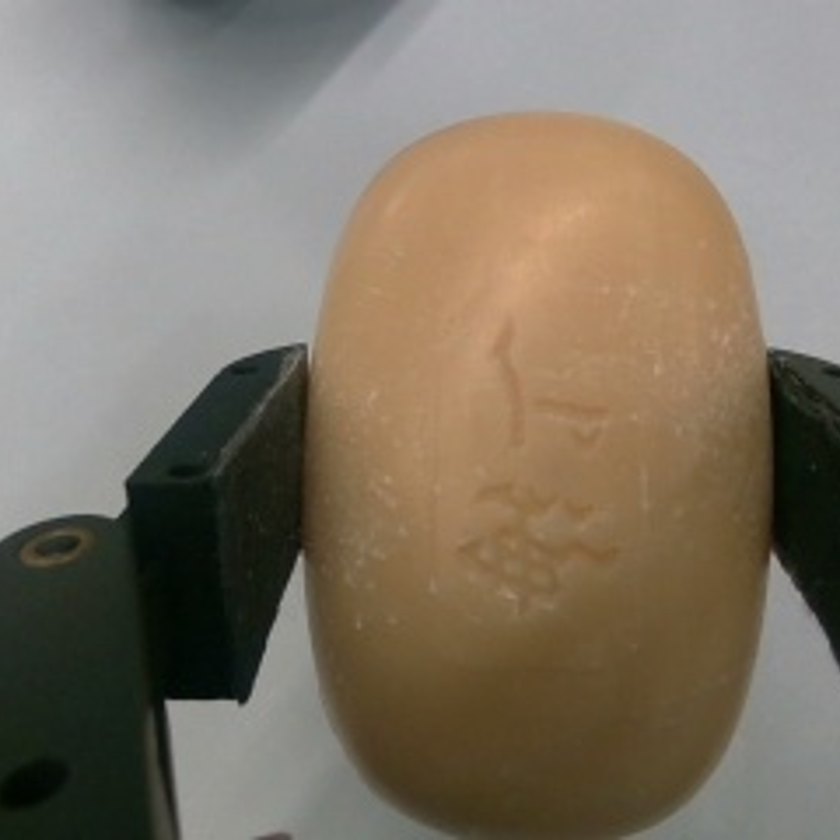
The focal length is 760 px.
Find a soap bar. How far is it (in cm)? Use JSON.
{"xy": [537, 481], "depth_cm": 7.8}
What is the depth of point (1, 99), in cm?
20.0
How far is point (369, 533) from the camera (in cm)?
8.2
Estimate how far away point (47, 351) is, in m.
0.187
